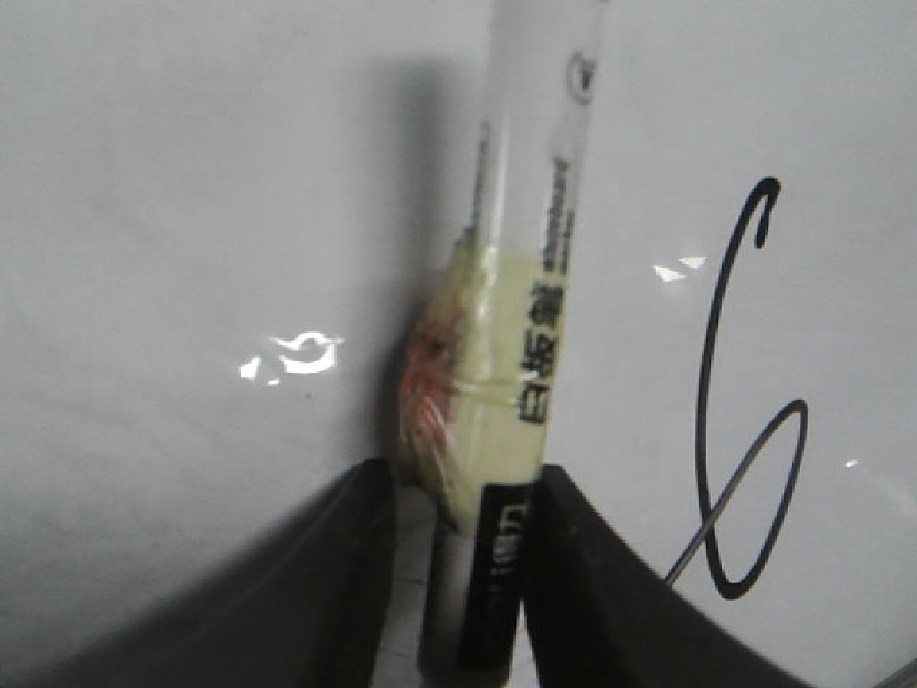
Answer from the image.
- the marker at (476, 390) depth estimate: 9.0 centimeters
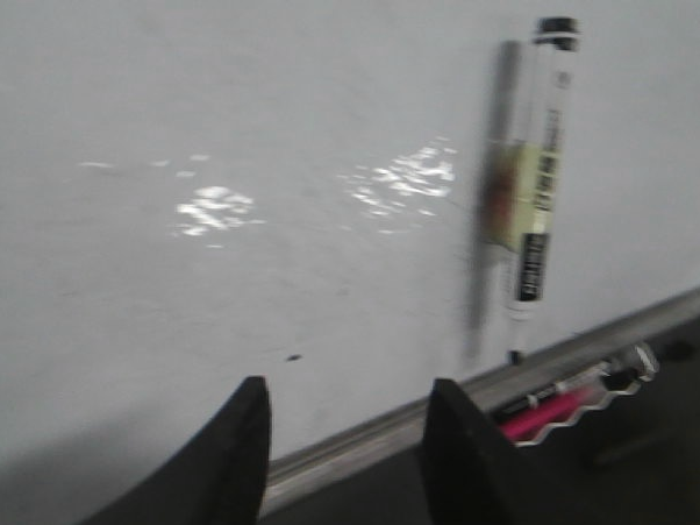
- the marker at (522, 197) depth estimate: 23.4 centimeters
